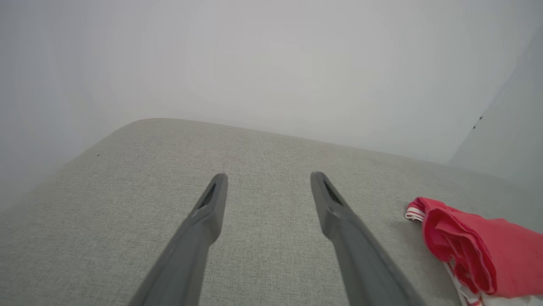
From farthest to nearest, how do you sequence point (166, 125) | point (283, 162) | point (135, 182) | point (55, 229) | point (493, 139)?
point (493, 139)
point (166, 125)
point (283, 162)
point (135, 182)
point (55, 229)

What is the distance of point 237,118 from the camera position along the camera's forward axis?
659 millimetres

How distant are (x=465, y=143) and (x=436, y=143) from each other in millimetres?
187

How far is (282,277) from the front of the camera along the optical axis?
8.29 inches

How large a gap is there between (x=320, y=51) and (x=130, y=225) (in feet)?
1.91

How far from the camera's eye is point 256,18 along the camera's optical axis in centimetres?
52.0

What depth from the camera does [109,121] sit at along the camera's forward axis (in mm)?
653

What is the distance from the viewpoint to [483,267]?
19.0 cm

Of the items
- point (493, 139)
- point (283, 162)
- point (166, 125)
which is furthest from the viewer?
point (493, 139)

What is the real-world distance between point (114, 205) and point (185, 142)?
17.8 centimetres

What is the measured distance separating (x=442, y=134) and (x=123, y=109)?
1061 mm

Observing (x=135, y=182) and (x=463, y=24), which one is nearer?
(x=135, y=182)

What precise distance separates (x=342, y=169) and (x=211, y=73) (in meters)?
0.45

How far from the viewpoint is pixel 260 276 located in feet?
0.68

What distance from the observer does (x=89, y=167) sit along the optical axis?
1.020 feet

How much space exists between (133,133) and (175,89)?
247 millimetres

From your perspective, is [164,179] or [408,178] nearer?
[164,179]

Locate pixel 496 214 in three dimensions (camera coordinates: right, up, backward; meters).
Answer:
(0.409, -0.096, -0.356)

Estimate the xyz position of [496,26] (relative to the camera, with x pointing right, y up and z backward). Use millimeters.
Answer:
(633, 381, -536)

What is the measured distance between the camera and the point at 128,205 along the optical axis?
0.831 feet

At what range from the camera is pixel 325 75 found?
1.963ft

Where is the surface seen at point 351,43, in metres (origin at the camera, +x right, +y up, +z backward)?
(0.218, 0.323, -0.556)

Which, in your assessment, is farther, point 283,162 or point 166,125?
point 166,125
